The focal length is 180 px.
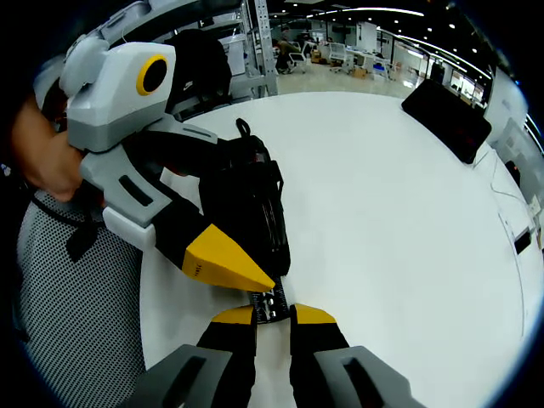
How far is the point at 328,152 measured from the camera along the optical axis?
0.721 ft

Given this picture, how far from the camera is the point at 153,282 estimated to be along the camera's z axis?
0.14 metres

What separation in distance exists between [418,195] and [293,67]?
3.90 m

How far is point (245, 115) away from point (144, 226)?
1.054 feet

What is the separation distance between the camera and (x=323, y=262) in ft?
0.47

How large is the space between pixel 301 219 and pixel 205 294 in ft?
0.36

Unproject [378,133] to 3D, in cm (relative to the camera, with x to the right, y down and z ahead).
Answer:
(17.9, -13.9, 24.5)

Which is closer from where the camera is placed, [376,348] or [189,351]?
[189,351]

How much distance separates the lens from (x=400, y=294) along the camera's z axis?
4.59 inches

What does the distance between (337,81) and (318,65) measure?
1.05 meters

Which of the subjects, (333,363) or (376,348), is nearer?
(333,363)

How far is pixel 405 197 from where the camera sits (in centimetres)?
17.1

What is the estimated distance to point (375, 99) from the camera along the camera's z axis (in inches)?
13.75

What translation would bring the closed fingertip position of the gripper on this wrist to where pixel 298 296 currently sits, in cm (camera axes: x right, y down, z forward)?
(1.6, 0.1, 0.5)

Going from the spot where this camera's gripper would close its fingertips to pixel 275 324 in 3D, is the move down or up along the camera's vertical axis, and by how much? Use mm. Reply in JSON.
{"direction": "down", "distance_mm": 22}

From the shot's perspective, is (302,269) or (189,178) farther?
(189,178)

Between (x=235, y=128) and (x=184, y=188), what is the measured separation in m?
0.15

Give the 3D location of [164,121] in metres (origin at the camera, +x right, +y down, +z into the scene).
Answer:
(-0.099, -0.086, 0.125)

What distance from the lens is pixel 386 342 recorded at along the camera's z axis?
0.317ft

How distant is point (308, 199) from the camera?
0.591 feet

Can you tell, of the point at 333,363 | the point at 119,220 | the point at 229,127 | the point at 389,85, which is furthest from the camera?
the point at 389,85

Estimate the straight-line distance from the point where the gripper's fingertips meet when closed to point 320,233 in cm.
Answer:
6.8

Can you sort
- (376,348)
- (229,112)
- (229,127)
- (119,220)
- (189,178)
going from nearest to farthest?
(119,220) → (376,348) → (189,178) → (229,127) → (229,112)

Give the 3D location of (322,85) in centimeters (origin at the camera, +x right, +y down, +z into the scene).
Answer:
(80.1, -212.2, 228.8)

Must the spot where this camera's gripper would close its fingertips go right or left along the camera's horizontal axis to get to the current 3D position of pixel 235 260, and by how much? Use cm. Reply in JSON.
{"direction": "left", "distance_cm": 2.4}

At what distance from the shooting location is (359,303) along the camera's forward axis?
0.12 metres
